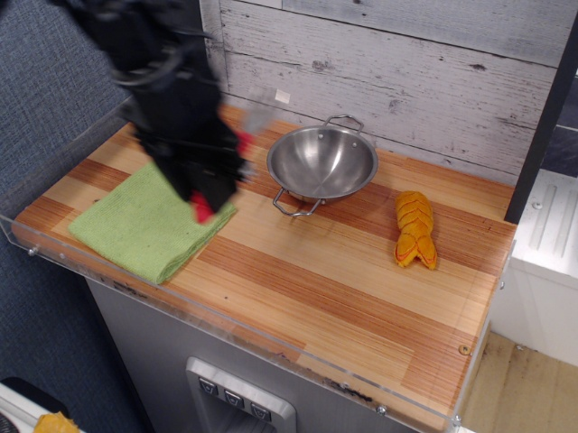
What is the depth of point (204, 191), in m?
0.359
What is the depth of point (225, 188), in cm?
37.5
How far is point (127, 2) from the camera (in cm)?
29.0
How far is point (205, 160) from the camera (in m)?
0.338
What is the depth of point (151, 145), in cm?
36.1
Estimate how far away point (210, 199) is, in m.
0.364
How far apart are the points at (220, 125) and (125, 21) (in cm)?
8.0
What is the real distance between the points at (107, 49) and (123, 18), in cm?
2.2
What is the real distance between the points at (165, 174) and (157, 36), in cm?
10.5
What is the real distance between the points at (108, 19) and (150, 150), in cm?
9.8
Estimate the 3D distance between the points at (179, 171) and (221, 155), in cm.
5.1
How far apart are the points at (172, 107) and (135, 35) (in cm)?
4.7
